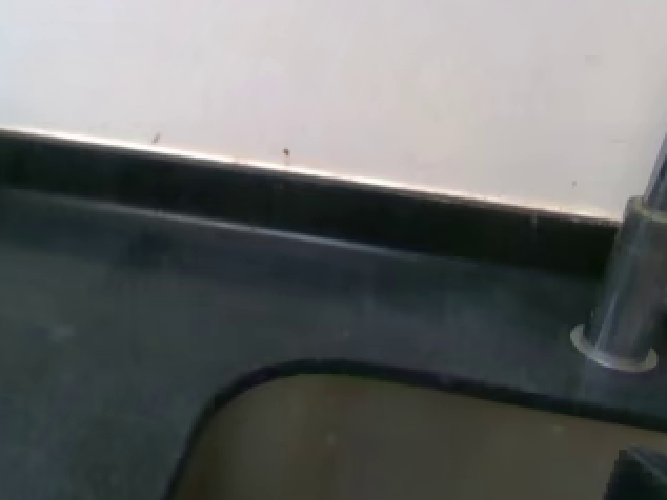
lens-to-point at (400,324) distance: 416 mm
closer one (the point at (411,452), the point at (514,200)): the point at (411,452)
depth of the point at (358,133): 485 mm
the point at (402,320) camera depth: 419 mm
